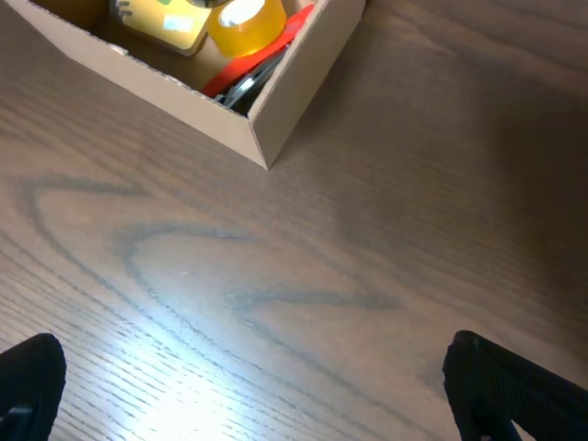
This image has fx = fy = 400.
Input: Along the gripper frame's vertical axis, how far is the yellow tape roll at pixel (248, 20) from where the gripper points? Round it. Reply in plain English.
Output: The TCP, moving up or down in the gripper frame to center on the yellow tape roll at pixel (248, 20), needs to go 0.08 metres up.
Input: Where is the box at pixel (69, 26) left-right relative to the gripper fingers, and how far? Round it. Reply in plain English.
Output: Centering the tool tip on the box at pixel (69, 26) calls for a sideways translation of 0.10 metres left.
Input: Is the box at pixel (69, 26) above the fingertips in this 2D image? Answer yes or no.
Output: Yes.
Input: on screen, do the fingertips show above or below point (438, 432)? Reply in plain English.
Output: The fingertips appear above point (438, 432) in the image.
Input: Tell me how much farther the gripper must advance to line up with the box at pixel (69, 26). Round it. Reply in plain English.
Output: To be level with the box at pixel (69, 26), the gripper must still advance 0.17 metres.
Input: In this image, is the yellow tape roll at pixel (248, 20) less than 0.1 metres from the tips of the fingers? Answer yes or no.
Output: no
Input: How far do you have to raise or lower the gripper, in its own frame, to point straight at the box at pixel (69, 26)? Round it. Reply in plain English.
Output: In the eye-in-hand camera, the up/down gap between the gripper's aim and the box at pixel (69, 26) is 0.08 metres up.
